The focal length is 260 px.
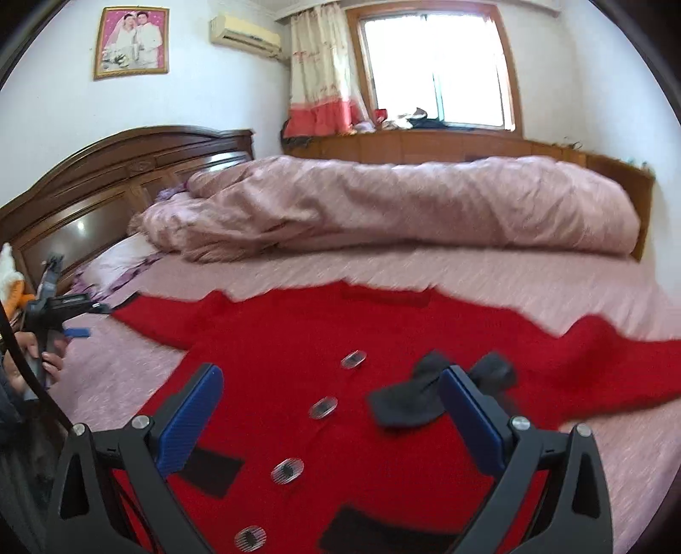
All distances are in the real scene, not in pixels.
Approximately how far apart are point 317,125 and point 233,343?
8.018 ft

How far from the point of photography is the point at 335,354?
0.298 m

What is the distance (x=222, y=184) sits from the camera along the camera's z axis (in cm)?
96.5

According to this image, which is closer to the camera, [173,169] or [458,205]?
[458,205]

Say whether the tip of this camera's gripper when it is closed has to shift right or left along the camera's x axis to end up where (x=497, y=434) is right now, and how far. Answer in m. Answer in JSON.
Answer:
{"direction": "right", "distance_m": 0.051}

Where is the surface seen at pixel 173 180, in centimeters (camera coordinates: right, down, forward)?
(-91.3, -65.6, 123.9)

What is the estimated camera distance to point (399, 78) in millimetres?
1933

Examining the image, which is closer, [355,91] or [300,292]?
[300,292]

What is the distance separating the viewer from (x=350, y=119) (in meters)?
2.062

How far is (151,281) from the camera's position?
2.049 ft

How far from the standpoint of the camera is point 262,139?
6.711 feet

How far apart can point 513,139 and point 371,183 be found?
1.973 m

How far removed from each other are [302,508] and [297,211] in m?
0.524

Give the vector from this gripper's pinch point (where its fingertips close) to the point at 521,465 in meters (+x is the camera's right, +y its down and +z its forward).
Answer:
(0.050, 0.010, -0.086)

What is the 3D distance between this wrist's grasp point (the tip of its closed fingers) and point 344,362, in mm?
161

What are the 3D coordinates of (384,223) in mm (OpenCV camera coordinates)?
(112, -136, 503)

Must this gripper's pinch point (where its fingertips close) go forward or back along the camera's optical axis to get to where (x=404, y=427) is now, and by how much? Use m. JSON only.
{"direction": "forward", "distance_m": 0.068}

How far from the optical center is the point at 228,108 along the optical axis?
5.240 feet

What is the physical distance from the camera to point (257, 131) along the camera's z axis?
195.8 centimetres

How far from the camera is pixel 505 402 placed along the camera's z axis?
18.2 cm

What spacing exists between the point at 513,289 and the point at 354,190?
1.175ft

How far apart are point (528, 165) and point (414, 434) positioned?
0.691 meters

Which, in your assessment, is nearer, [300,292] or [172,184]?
[300,292]

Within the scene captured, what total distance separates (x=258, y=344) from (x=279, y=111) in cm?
263.8

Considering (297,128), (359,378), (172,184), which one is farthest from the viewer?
(297,128)

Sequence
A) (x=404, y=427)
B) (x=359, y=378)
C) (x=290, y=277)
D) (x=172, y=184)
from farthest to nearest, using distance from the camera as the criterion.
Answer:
(x=172, y=184)
(x=290, y=277)
(x=359, y=378)
(x=404, y=427)

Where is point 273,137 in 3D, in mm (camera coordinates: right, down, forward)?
(-533, -1494, 2173)
